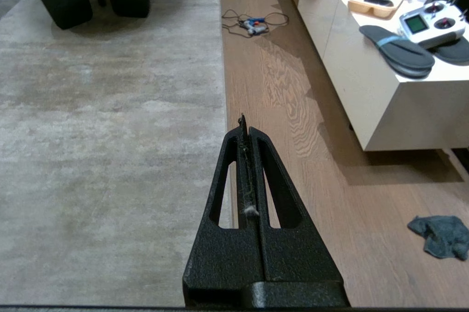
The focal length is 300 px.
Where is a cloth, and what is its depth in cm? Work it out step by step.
Location: (441, 236)
Endpoints: (438, 258), (442, 216)
Size in pixels = sqrt((442 - 438)^2 + (258 - 216)^2) = 42 px
Physical size: about 13.1 cm
Distance = focal length * physical size / size in pixels = 300 * 13.1 / 42 = 93.6 cm
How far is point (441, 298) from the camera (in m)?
0.822
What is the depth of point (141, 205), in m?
1.023
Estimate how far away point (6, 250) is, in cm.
92.2
